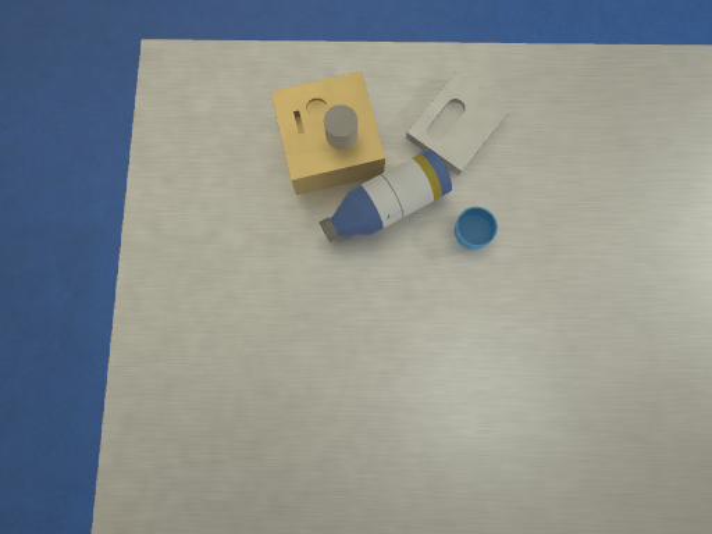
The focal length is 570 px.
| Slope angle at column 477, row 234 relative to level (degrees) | 0° |
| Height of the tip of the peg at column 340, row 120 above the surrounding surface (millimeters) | 39mm |
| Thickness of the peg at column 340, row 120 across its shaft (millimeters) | 41mm |
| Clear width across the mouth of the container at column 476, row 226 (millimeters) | 49mm |
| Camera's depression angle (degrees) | 79° |
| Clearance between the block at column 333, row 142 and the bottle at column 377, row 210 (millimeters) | 8mm |
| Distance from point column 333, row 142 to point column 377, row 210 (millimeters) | 101mm |
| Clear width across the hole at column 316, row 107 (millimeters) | 28mm |
